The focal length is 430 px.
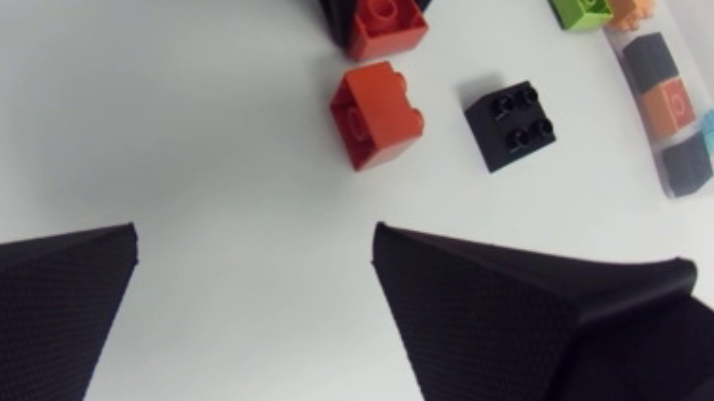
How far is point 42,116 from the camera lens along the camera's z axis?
0.147 metres

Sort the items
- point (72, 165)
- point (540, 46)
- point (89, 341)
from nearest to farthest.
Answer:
point (89, 341)
point (72, 165)
point (540, 46)

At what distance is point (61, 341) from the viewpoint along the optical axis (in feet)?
0.209

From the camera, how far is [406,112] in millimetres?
154

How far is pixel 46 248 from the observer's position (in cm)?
6.1

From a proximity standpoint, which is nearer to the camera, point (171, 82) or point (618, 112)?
point (171, 82)

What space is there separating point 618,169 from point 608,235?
1.57 inches

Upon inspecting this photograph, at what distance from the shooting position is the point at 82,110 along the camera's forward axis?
152 millimetres

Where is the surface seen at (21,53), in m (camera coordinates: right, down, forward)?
(-0.155, -0.064, 0.148)

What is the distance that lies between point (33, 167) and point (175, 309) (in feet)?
0.280

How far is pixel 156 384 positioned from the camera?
143 millimetres

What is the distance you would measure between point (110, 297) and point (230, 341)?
0.074 meters

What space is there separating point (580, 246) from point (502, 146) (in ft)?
0.247

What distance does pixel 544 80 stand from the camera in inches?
8.53

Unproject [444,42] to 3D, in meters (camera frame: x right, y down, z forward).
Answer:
(0.046, -0.077, 0.204)

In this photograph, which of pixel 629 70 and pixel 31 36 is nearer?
pixel 31 36

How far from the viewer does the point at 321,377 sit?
0.525ft

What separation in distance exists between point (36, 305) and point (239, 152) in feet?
0.391

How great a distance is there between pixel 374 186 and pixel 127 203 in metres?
0.100

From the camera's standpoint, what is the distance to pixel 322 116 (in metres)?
0.180

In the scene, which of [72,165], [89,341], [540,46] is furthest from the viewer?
[540,46]

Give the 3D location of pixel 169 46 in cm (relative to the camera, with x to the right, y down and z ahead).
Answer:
(-8.1, -6.7, 16.8)
